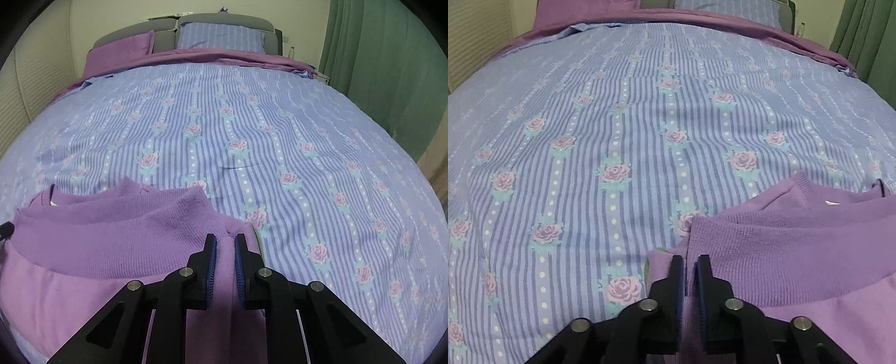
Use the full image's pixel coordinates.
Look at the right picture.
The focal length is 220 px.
**Work out whether the small purple knit garment near (817, 250) or point (602, 347) is the more distant one. Return JSON.**
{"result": "small purple knit garment near (817, 250)"}

**What's the distance to the bed near (637, 124) from the camera position (centimetres)? Return JSON.**
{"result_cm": 20.3}

**Say the depth of point (857, 282). Give it in centimetres. Return JSON.**
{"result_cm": 10.4}

**Estimate the distance between the camera and point (538, 201). Give it in centimetres. Return JSON.**
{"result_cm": 14.6}

**Report the depth value at point (569, 99). Give it in centimetres. Return JSON.**
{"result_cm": 24.1}

**From the camera's viewpoint, is point (671, 69) closer in than point (790, 129)? Return JSON.**
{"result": false}

